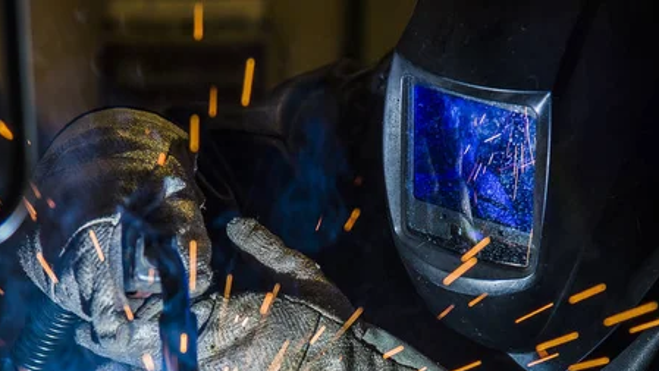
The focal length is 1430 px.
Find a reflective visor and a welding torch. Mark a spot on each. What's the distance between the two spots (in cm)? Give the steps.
Reflective visor: at (473, 172), depth ≈ 95.4 cm
Welding torch: at (175, 324), depth ≈ 81.0 cm
Offset in the image plane ≈ 20.2 cm
Depth offset = 95.4 - 81.0 = 14.4 cm
Straight-line distance = √(offset in the image plane² + depth offset²) = √(20.2² + 14.4²) = 24.8 cm
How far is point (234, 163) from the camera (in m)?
1.081
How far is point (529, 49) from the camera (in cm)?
91.6
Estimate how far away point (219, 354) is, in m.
0.988
